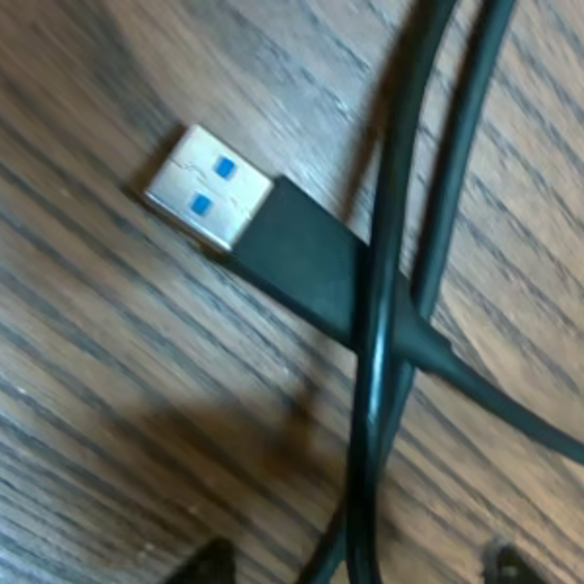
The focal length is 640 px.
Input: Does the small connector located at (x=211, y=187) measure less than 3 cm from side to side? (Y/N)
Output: Y
